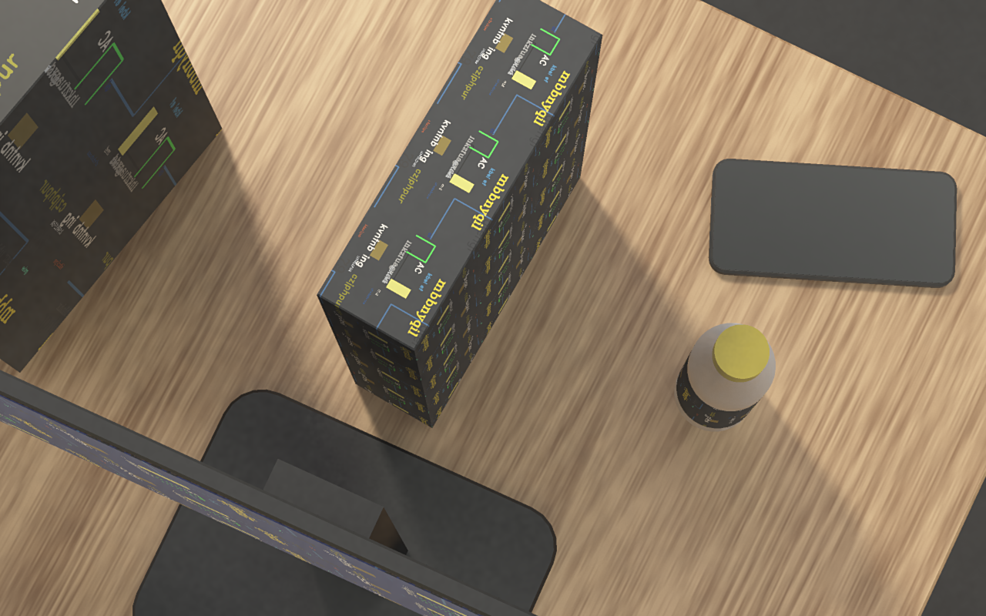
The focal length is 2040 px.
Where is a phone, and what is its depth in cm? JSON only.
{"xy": [833, 223], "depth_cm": 126.1}
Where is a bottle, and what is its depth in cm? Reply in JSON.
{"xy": [724, 376], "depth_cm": 111.4}
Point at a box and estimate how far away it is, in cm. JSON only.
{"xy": [464, 207], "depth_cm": 98.8}
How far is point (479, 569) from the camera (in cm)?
121.9
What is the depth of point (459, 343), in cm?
113.8
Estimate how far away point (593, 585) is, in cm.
122.6
